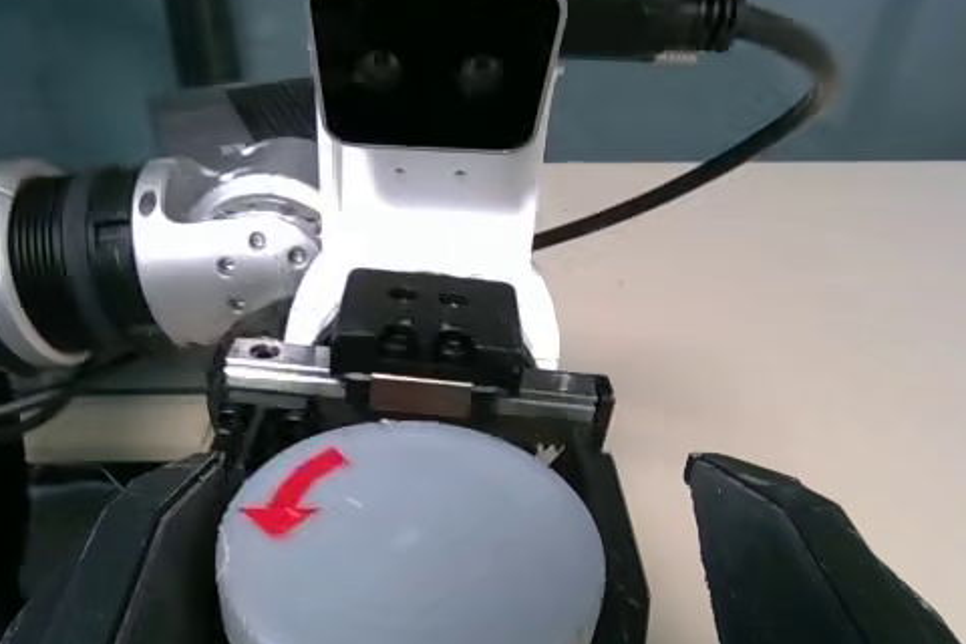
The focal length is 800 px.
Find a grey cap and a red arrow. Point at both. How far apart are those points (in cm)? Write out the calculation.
Grey cap: pixel (413, 592), depth ≈ 9.6 cm
Red arrow: pixel (282, 512), depth ≈ 10.7 cm
Difference across the image ≈ 1.9 cm
Depth difference = 10.7 - 9.6 = 1.1 cm
Distance = sqrt(difference across the image^2 + depth difference^2) = sqrt(1.9^2 + 1.1^2) = 2.2 cm
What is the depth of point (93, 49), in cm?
138.6
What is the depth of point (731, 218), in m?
0.607
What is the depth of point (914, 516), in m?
0.341
